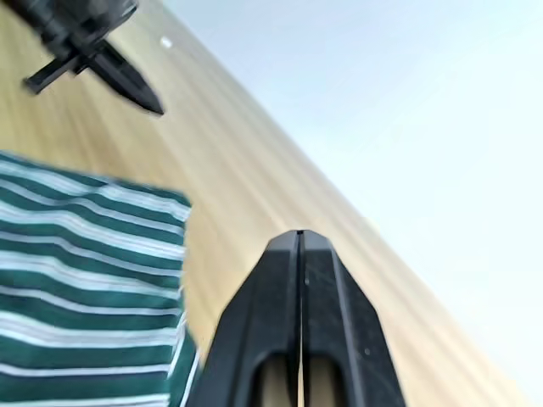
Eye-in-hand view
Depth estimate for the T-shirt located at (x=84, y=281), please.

205 millimetres

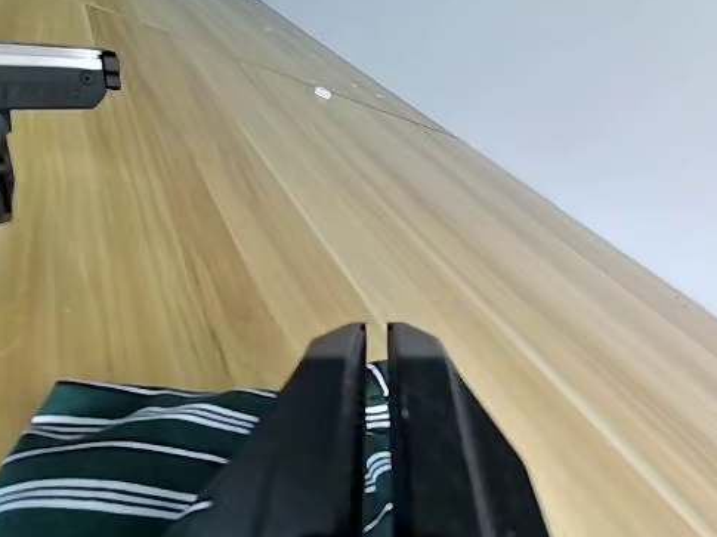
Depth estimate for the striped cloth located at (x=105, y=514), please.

131 millimetres

